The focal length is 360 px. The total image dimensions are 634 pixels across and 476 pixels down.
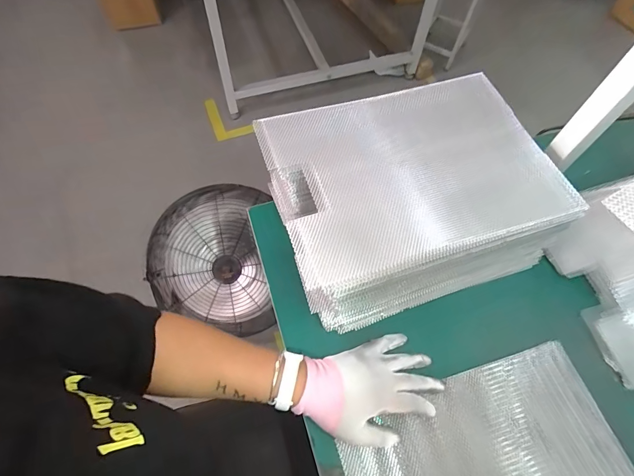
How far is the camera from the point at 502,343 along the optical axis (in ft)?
1.72

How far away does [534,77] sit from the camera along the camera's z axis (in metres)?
1.80

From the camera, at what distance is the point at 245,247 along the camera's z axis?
1.01 m

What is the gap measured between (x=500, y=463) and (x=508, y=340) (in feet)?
0.53

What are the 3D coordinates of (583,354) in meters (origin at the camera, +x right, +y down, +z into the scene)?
(0.363, 0.158, 0.489)

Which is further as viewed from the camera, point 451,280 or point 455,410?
point 451,280

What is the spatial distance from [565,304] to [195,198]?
887 mm

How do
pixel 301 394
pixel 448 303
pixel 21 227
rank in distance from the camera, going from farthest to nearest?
pixel 21 227, pixel 448 303, pixel 301 394

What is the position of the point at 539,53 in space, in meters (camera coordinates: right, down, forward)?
(1.076, -0.890, 1.736)

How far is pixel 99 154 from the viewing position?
1.77 meters

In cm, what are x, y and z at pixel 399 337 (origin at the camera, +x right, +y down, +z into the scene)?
(11.0, 13.3, 48.0)

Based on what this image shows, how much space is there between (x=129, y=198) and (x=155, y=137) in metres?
0.34

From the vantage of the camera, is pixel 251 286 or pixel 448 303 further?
pixel 251 286

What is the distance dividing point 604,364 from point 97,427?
0.59 meters

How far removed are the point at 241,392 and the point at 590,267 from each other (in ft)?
1.66

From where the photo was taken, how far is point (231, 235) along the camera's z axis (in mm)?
1015

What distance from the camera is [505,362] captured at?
471 millimetres

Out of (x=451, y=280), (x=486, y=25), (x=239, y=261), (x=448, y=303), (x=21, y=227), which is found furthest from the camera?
(x=486, y=25)

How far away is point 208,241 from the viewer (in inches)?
39.59

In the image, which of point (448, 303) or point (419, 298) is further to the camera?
point (448, 303)

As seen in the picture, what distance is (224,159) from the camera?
1765mm

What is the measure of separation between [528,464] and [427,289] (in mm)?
231

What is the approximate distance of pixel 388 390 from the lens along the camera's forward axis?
426 millimetres
